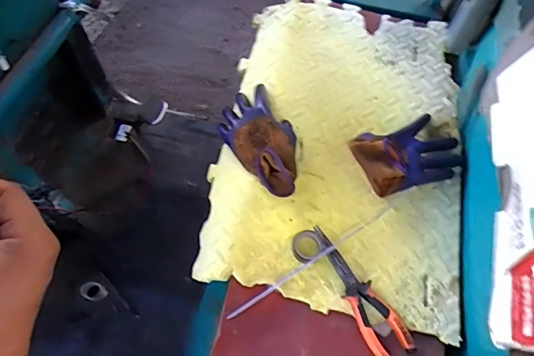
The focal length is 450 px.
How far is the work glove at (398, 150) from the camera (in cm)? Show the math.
Endpoints: (361, 168), (457, 139)
Real size ≈ 15.8 cm
Size in pixels = √((457 - 361)² + (168 - 139)²) = 100 px
Distance = focal length × real size / size in pixels = 450 × 15.8 / 100 = 71.1 cm
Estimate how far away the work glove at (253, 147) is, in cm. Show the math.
Endpoints: (234, 101), (295, 189)
Real size ≈ 17.3 cm
Size in pixels = √((295 - 234)² + (189 - 101)²) = 107 px
Distance = focal length × real size / size in pixels = 450 × 17.3 / 107 = 72.8 cm
